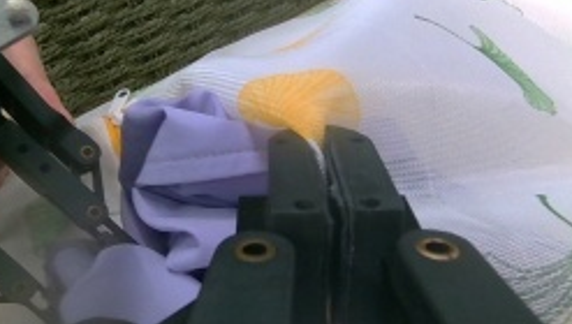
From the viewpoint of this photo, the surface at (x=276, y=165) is 0.09 meters away.
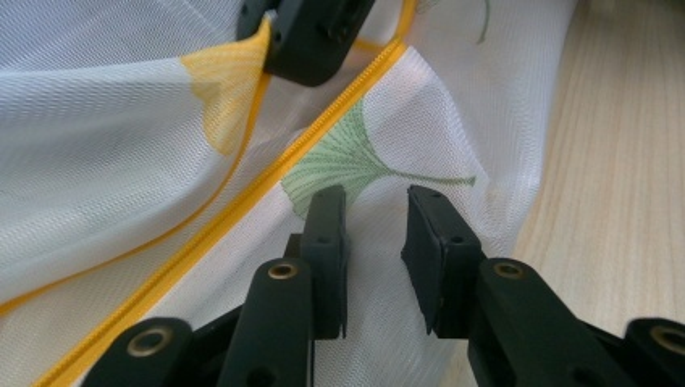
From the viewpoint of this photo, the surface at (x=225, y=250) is 0.12 meters away.
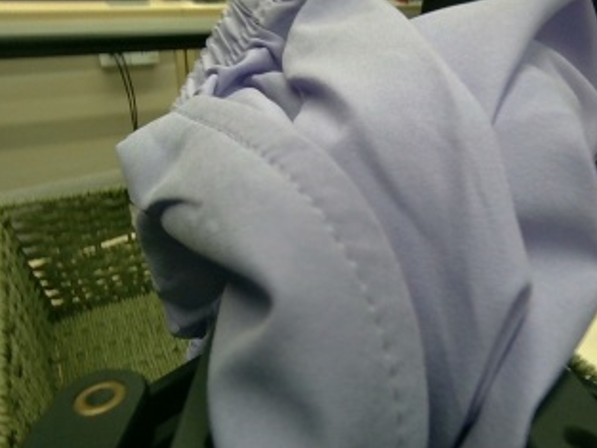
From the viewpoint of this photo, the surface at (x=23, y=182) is 1.21 meters away.
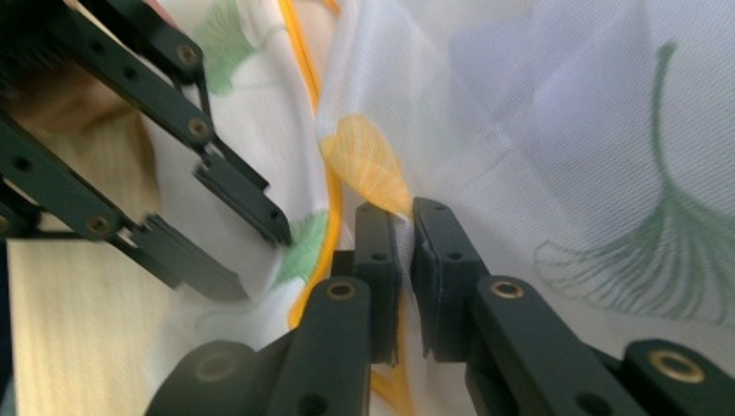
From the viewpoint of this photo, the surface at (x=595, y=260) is 0.11 meters away.
